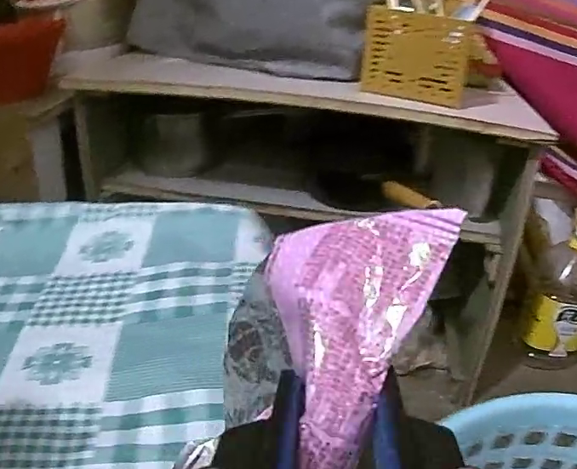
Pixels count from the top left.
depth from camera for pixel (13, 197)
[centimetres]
75.0 cm
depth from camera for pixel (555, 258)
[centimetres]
101.0 cm
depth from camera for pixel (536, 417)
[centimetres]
28.5 cm
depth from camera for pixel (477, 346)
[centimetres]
89.3 cm
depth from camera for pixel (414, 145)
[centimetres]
94.4 cm
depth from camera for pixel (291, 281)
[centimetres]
12.7 cm
